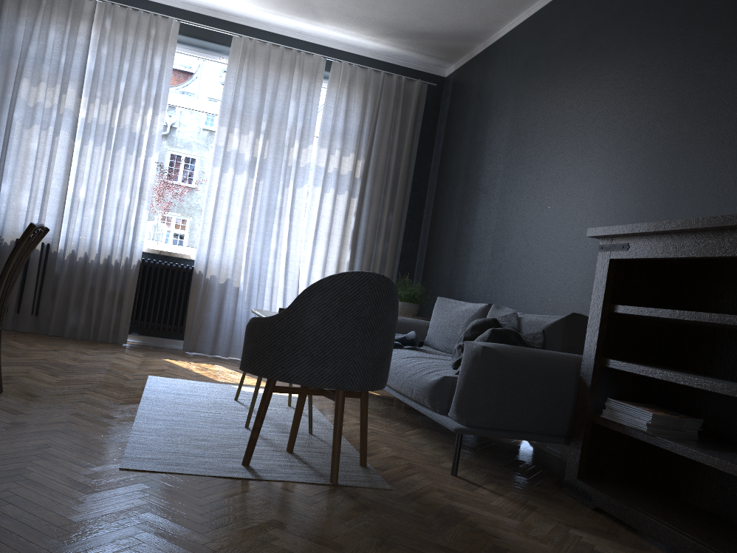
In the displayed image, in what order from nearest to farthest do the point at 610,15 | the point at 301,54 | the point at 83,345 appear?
1. the point at 610,15
2. the point at 83,345
3. the point at 301,54

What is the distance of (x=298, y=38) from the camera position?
237 inches

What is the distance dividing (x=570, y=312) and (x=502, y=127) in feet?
6.04

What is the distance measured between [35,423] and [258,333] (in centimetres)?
102

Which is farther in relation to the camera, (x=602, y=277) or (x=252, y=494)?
(x=602, y=277)

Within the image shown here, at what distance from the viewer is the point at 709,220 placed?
2.25 meters

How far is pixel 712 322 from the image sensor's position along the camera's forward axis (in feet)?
7.42

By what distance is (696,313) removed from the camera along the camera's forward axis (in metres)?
2.34

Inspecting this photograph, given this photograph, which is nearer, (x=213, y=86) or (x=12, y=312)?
(x=12, y=312)

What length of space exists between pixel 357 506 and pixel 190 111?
4659 mm

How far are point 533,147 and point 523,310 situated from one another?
113 cm

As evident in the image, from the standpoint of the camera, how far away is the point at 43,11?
5313 millimetres

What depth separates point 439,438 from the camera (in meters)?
3.64

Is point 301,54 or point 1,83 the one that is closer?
point 1,83

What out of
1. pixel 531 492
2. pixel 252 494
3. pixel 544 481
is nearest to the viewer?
pixel 252 494

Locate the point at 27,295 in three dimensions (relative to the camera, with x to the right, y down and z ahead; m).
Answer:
(-2.74, 0.15, 5.24)

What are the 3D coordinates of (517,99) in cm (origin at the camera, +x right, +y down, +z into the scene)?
(110, -131, 486)

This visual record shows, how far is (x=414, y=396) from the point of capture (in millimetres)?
3269

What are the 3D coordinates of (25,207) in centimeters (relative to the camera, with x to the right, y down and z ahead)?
(-278, -56, 530)

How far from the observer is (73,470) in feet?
7.06

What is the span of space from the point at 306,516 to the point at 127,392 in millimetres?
1847

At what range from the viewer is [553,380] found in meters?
2.89

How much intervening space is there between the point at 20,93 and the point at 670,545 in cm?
545
